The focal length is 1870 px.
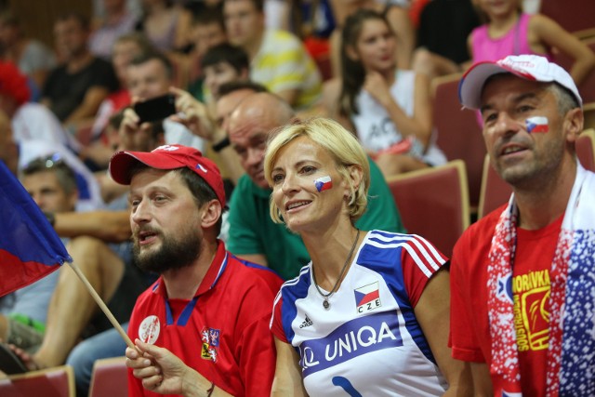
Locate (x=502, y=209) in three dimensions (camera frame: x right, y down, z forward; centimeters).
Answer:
(48, 3, 439)

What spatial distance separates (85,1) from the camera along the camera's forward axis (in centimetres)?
1692

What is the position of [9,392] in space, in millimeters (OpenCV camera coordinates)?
(-902, 609, 5848)

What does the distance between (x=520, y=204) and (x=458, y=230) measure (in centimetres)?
227

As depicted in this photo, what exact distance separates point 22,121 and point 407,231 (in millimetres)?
5350

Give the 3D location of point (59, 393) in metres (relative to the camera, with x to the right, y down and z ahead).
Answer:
(-0.74, 0.61, 5.80)

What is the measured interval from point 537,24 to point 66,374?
3.00 metres

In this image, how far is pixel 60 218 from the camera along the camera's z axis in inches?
275

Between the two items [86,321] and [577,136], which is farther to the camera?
[86,321]

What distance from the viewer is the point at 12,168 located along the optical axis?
9711mm

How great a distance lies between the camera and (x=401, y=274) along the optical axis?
4531mm

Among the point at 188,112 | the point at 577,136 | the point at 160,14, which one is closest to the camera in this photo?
the point at 577,136

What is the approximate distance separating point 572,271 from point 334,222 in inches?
43.1

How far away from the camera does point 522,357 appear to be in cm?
402

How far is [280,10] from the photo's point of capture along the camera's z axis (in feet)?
38.7

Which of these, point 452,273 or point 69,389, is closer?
point 452,273

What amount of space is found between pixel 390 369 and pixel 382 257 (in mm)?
337

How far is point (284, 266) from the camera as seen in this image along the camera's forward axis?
6121 millimetres

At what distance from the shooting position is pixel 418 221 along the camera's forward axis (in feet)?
22.0

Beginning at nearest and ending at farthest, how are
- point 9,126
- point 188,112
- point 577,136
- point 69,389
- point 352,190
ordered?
point 577,136
point 352,190
point 69,389
point 188,112
point 9,126

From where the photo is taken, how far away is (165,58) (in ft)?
32.9

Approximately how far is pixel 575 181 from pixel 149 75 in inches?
235

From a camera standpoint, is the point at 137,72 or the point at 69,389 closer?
the point at 69,389
